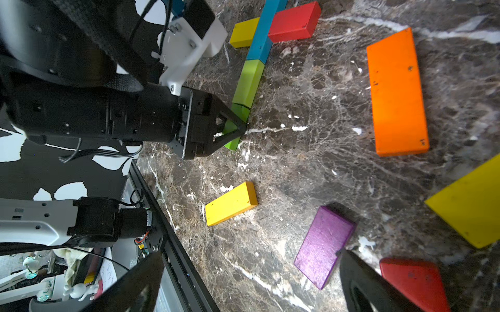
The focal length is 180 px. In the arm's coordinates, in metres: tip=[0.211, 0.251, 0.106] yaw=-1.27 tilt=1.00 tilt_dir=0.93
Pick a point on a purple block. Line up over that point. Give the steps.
Purple block: at (323, 245)
Going straight down, the gripper lands at: (312, 243)
Offset right in the image ≈ 0.009 m
Offset up in the image ≈ -0.001 m
Image right, in the arm's axes = (cos(yaw), sin(yaw)) = (cos(-1.27), sin(-1.27)) = (0.296, -0.955)
Image up, in the arm's axes = (-sin(yaw), cos(yaw)) = (0.955, 0.296)
Move = offset right * image right + offset up * image up = 0.009 * (0.296, -0.955) + (-0.001) * (0.955, 0.296) = (0.002, -0.009) m
Goal = tip + move = (0.211, 0.251) + (0.002, -0.009) = (0.213, 0.242) m
Distance to move = sqrt(0.002^2 + (-0.009)^2) = 0.009 m
Lined up before the move (within 0.02 m)? 0.009 < 0.02, so yes
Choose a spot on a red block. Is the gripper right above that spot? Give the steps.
Red block: at (294, 21)
Going straight down, the gripper lands at: (312, 243)
Offset right in the image ≈ 0.003 m
Offset up in the image ≈ 0.228 m
Image right, in the arm's axes = (cos(yaw), sin(yaw)) = (cos(-1.27), sin(-1.27)) = (0.296, -0.955)
Image up, in the arm's axes = (-sin(yaw), cos(yaw)) = (0.955, 0.296)
Move = offset right * image right + offset up * image up = 0.003 * (0.296, -0.955) + 0.228 * (0.955, 0.296) = (0.219, 0.065) m
Goal = tip + move = (0.211, 0.251) + (0.219, 0.065) = (0.430, 0.316) m
Distance to move = sqrt(0.219^2 + 0.065^2) = 0.228 m
Lined up (within 0.02 m)? 0.228 >= 0.02, so no
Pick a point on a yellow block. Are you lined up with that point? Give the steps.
Yellow block: at (245, 32)
Going straight down, the gripper lands at: (312, 243)
Offset right in the image ≈ -0.077 m
Offset up in the image ≈ 0.275 m
Image right, in the arm's axes = (cos(yaw), sin(yaw)) = (cos(-1.27), sin(-1.27)) = (0.296, -0.955)
Image up, in the arm's axes = (-sin(yaw), cos(yaw)) = (0.955, 0.296)
Move = offset right * image right + offset up * image up = -0.077 * (0.296, -0.955) + 0.275 * (0.955, 0.296) = (0.240, 0.155) m
Goal = tip + move = (0.211, 0.251) + (0.240, 0.155) = (0.451, 0.406) m
Distance to move = sqrt(0.240^2 + 0.155^2) = 0.286 m
Lined up (within 0.02 m)? 0.286 >= 0.02, so no
